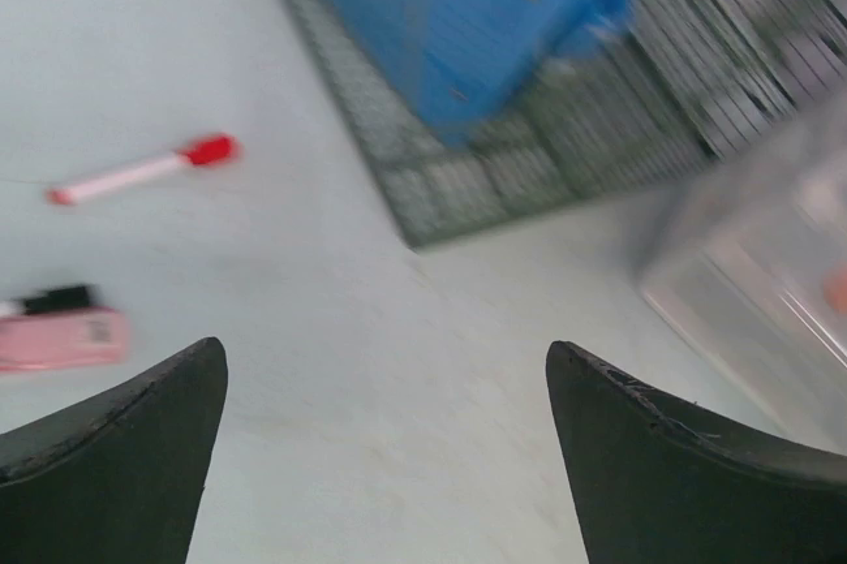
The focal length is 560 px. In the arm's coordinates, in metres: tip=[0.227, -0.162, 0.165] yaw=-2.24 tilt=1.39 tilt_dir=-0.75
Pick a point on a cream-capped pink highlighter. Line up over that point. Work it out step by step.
Cream-capped pink highlighter: at (76, 339)
Going straight down, the gripper lands at: (258, 465)
Error right in the picture ≈ -0.092 m
Error up in the picture ≈ 0.047 m
Picture right, in the arm's axes = (cos(yaw), sin(yaw)) = (cos(-2.24), sin(-2.24)) = (-0.620, -0.784)
Picture up, in the arm's axes = (-sin(yaw), cos(yaw)) = (0.784, -0.620)
Move = error right · picture right + error up · picture up = -0.092 · (-0.620, -0.784) + 0.047 · (0.784, -0.620) = (0.094, 0.043) m
New position = tip + move = (0.227, -0.162) + (0.094, 0.043) = (0.321, -0.119) m
Length of the move = √(0.094² + 0.043²) = 0.103 m
Lined up to begin with (within 0.02 m)? 0.103 ≥ 0.02, so no
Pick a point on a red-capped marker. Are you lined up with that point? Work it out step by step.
Red-capped marker: at (214, 150)
Going straight down, the gripper lands at: (258, 465)
Error right in the picture ≈ -0.048 m
Error up in the picture ≈ 0.177 m
Picture right, in the arm's axes = (cos(yaw), sin(yaw)) = (cos(-2.24), sin(-2.24)) = (-0.620, -0.784)
Picture up, in the arm's axes = (-sin(yaw), cos(yaw)) = (0.784, -0.620)
Move = error right · picture right + error up · picture up = -0.048 · (-0.620, -0.784) + 0.177 · (0.784, -0.620) = (0.169, -0.072) m
New position = tip + move = (0.227, -0.162) + (0.169, -0.072) = (0.396, -0.234) m
Length of the move = √(0.169² + (-0.072)²) = 0.184 m
Lined up (within 0.02 m)? 0.184 ≥ 0.02, so no
